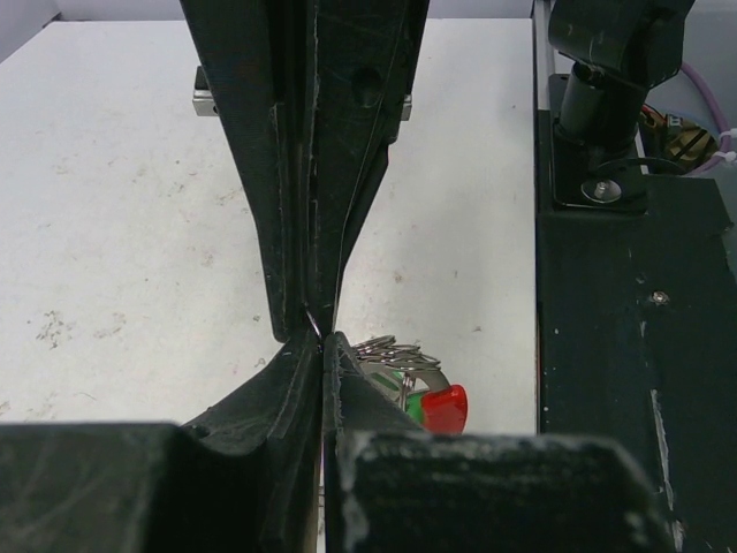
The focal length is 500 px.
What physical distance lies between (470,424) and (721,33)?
1.807 ft

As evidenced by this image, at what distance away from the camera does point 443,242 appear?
0.397 m

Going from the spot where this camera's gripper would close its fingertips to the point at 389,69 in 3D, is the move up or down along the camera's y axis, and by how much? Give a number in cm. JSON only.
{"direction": "up", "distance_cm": 7.1}

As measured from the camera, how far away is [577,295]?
14.05 inches

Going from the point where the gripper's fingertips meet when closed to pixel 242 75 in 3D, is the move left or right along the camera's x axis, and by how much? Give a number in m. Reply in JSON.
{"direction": "left", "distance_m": 0.018}

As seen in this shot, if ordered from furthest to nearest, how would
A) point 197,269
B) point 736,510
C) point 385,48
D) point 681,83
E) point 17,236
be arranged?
point 681,83 → point 17,236 → point 197,269 → point 736,510 → point 385,48

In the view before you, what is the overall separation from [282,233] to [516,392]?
224 mm

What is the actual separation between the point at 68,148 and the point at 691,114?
2.061 ft

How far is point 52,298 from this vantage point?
1.257 feet

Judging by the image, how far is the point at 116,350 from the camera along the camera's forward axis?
34.9 centimetres

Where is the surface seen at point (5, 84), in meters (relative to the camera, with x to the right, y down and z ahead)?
(-0.477, -0.252, 0.623)

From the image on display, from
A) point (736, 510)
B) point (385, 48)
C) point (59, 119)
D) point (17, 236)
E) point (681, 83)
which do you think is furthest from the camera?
point (59, 119)

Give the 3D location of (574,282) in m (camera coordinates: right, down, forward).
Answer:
(0.146, 0.005, 0.364)

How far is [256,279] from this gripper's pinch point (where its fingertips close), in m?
0.247

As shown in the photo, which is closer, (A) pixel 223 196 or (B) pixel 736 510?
(B) pixel 736 510

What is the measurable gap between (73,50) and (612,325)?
29.54 inches

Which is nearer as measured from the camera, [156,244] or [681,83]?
[156,244]

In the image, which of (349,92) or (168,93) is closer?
(349,92)

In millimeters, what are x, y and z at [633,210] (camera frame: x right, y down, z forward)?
(206, -51, 399)

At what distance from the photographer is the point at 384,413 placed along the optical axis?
84 millimetres

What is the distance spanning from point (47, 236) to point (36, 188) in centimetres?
8.1

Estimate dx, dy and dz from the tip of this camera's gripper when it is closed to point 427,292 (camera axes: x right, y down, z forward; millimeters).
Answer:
(57, -7, 218)

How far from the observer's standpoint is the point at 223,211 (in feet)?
1.435

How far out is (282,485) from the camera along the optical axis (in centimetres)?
7.2

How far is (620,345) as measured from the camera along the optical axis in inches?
12.99

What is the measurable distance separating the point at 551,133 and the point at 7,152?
1.856 ft

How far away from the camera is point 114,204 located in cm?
45.3
